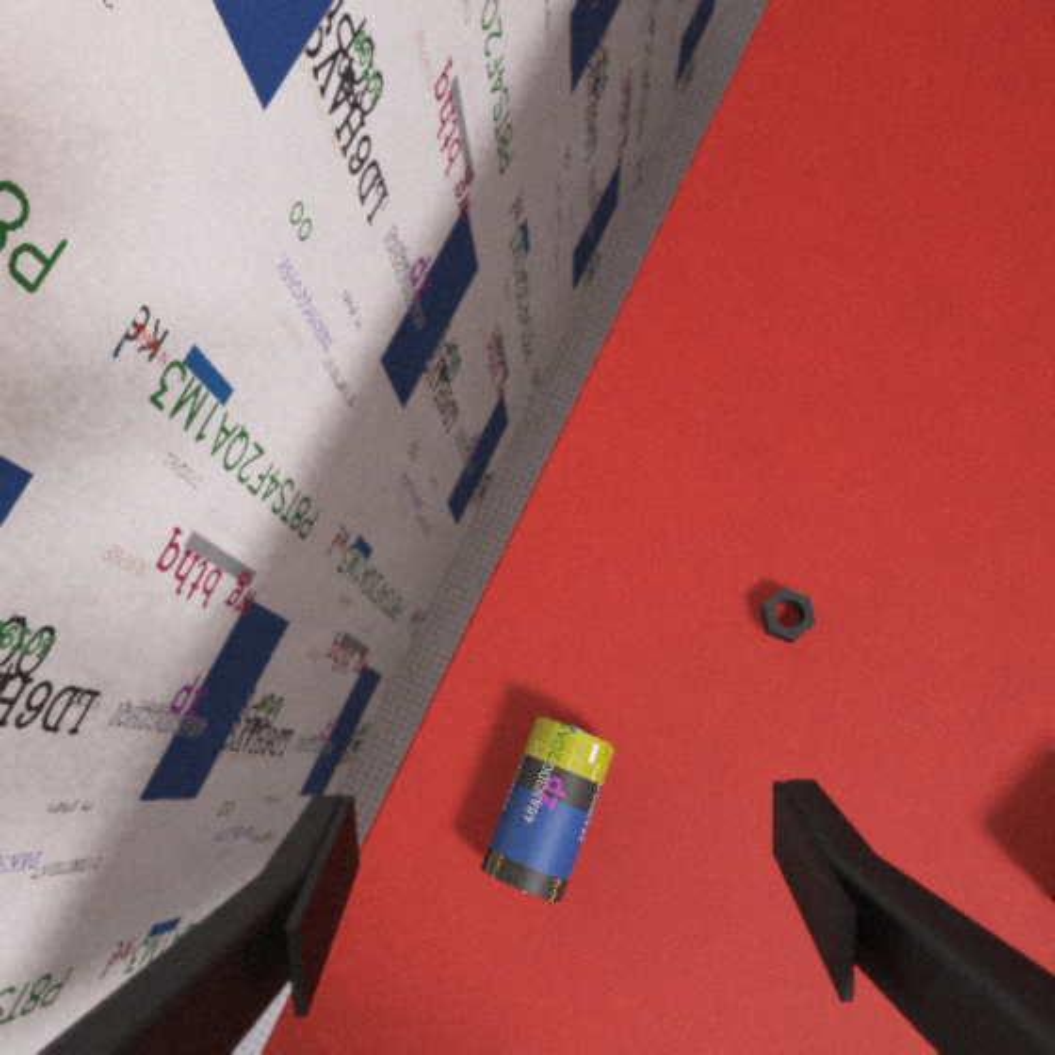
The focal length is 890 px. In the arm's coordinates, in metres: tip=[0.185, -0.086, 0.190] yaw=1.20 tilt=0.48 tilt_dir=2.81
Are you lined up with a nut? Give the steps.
Nut: at (797, 603)
Where the gripper would land: (572, 803)
Offset right in the picture ≈ 0.097 m
Offset up in the picture ≈ 0.076 m
Picture right, in the arm's axes = (cos(yaw), sin(yaw)) = (cos(1.20), sin(1.20)) = (0.362, 0.932)
Picture up, in the arm's axes = (-sin(yaw), cos(yaw)) = (-0.932, 0.362)
Move = offset right × picture right + offset up × picture up = 0.097 × (0.362, 0.932) + 0.076 × (-0.932, 0.362) = (-0.036, 0.118) m
Goal = tip + move = (0.185, -0.086) + (-0.036, 0.118) = (0.149, 0.032) m
Length of the move = √((-0.036)² + 0.118²) = 0.123 m
Lined up (within 0.02 m)? 0.123 ≥ 0.02, so no
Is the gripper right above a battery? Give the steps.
Battery: at (547, 809)
Where the gripper would land: (572, 803)
Offset right in the picture ≈ -0.009 m
Offset up in the picture ≈ -0.001 m
Picture right, in the arm's axes = (cos(yaw), sin(yaw)) = (cos(1.20), sin(1.20)) = (0.362, 0.932)
Picture up, in the arm's axes = (-sin(yaw), cos(yaw)) = (-0.932, 0.362)
Move = offset right × picture right + offset up × picture up = -0.009 × (0.362, 0.932) + (-0.001) × (-0.932, 0.362) = (-0.002, -0.009) m
Goal = tip + move = (0.185, -0.086) + (-0.002, -0.009) = (0.183, -0.095) m
Length of the move = √((-0.002)² + (-0.009)²) = 0.009 m
Lined up (within 0.02 m)? 0.009 < 0.02, so yes
